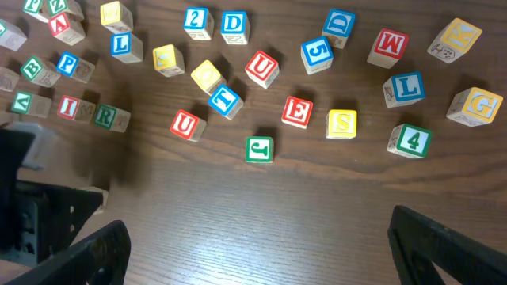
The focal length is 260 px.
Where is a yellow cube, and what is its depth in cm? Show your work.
Position in the image: (342, 118)
Edges: (326, 123), (356, 125)
Apparent size = √((356 − 326)² + (125 − 123)²) = 30 px
Actual size ≈ 3.2 cm
Distance = focal length × actual size / apparent size = 260 × 3.2 / 30 = 27.7 cm
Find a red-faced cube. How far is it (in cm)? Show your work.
Position in the image: (298, 106)
Edges: (293, 125), (300, 99)
Apparent size = √((300 − 293)² + (125 − 99)²) = 27 px
Actual size ≈ 3.2 cm
Distance = focal length × actual size / apparent size = 260 × 3.2 / 27 = 30.8 cm
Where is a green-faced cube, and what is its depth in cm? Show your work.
Position in the image: (410, 138)
Edges: (405, 155), (414, 126)
Apparent size = √((414 − 405)² + (155 − 126)²) = 30 px
Actual size ≈ 3.3 cm
Distance = focal length × actual size / apparent size = 260 × 3.3 / 30 = 28.6 cm
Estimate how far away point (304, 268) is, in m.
0.31
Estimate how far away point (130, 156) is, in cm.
36.4
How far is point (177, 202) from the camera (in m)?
0.34
